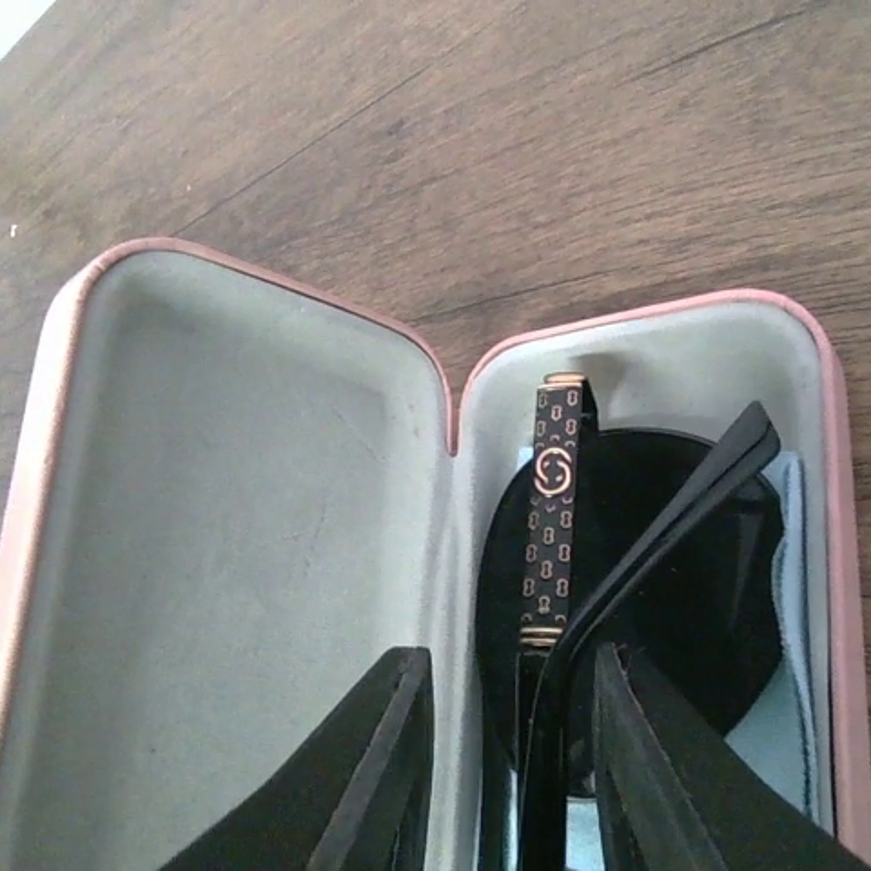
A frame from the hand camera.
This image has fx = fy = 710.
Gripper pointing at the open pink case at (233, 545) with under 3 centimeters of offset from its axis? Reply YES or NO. NO
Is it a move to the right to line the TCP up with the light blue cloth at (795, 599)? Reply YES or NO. YES
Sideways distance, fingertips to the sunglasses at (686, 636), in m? right: 0.027 meters
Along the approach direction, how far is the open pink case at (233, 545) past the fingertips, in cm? 2.1 centimeters
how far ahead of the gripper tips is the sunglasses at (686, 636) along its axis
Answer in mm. 14 millimeters
